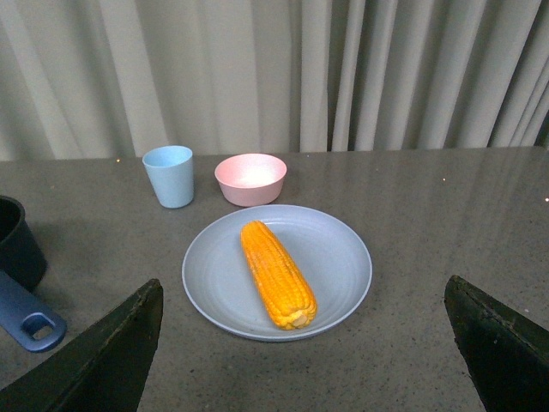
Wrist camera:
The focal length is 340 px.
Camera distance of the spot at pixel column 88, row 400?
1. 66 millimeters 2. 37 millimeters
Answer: 1
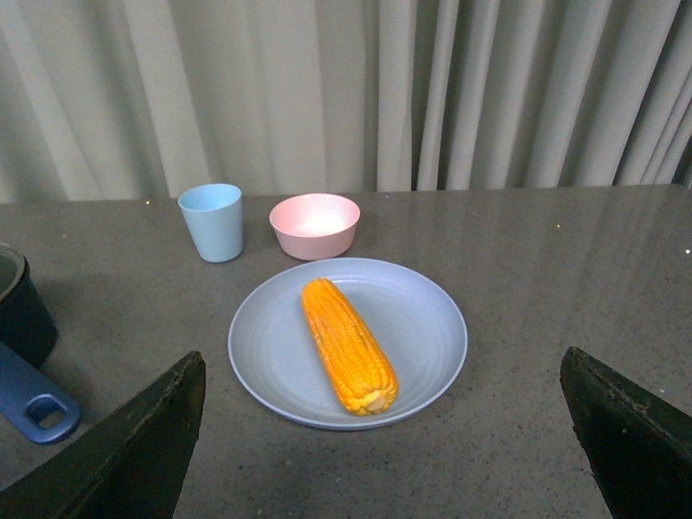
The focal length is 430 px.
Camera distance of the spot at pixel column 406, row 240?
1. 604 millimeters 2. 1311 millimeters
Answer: 1
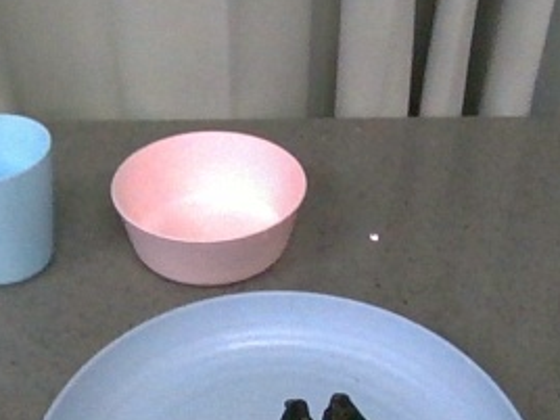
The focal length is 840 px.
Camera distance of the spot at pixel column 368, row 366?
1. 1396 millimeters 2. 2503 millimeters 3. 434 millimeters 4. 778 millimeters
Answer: 3
